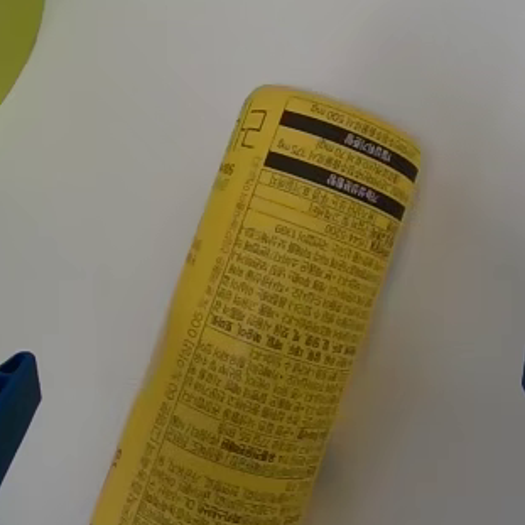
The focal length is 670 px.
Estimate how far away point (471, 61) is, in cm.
24.4
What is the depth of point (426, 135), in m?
0.24
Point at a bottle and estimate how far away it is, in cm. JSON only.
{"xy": [205, 493], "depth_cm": 18.5}
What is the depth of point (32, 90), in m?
0.37
